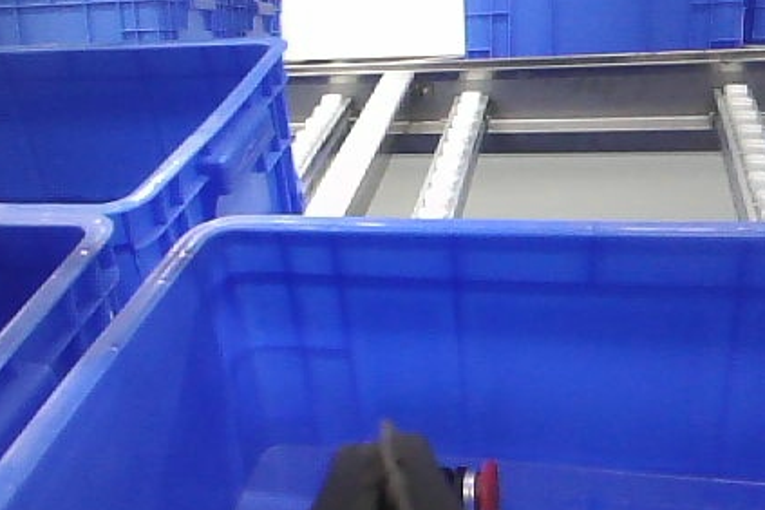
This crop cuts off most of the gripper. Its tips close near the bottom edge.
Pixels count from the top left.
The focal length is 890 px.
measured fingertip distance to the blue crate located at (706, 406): 40 cm
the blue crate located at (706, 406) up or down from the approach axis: down
